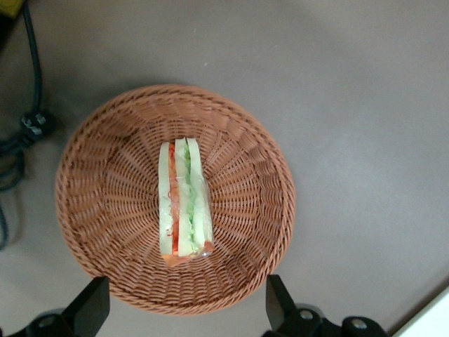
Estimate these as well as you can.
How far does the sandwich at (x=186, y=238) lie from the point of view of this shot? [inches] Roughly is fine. 11
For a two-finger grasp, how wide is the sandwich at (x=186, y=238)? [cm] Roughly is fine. 5
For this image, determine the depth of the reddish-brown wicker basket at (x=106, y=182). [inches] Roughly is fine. 14
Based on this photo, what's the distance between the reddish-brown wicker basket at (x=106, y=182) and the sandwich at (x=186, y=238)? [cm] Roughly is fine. 16
